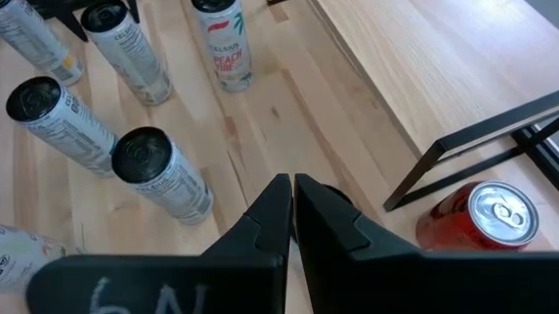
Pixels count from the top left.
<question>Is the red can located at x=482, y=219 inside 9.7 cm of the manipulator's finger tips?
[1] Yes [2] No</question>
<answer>[2] No</answer>
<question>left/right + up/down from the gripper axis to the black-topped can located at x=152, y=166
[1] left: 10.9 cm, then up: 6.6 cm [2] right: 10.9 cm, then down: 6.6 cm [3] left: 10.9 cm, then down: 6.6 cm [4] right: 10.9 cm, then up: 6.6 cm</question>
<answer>[3] left: 10.9 cm, then down: 6.6 cm</answer>
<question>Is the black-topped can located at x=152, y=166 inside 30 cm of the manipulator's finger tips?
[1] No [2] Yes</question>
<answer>[2] Yes</answer>
